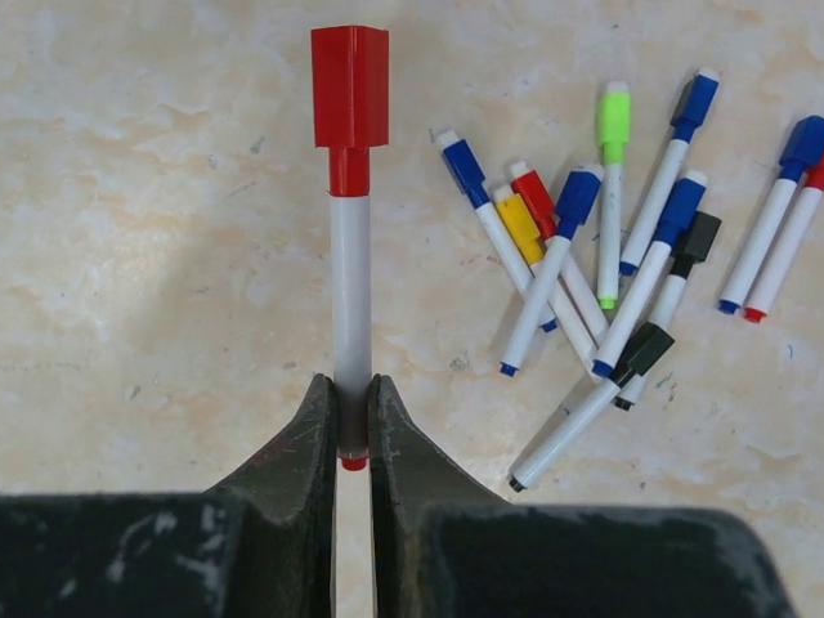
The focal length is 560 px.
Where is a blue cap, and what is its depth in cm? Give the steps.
Pixel: (811, 135)
Endpoints: (791, 180), (819, 116)
Size in the image = √((819 - 791)² + (180 - 116)²) = 70 px
True size ≈ 3.2 cm
Depth = focal length × true size / size in the image = 560 × 3.2 / 70 = 25.6 cm
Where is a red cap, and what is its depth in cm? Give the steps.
Pixel: (348, 45)
Endpoints: (314, 111), (388, 111)
Size in the image = 388 - 314 = 74 px
True size ≈ 1.6 cm
Depth = focal length × true size / size in the image = 560 × 1.6 / 74 = 12.1 cm
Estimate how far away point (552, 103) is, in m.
0.287
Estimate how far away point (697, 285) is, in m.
0.281
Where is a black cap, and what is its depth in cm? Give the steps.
Pixel: (652, 341)
Endpoints: (614, 381), (662, 328)
Size in the image = √((662 - 614)² + (381 - 328)²) = 72 px
True size ≈ 3.3 cm
Depth = focal length × true size / size in the image = 560 × 3.3 / 72 = 25.7 cm
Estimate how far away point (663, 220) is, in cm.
27.3
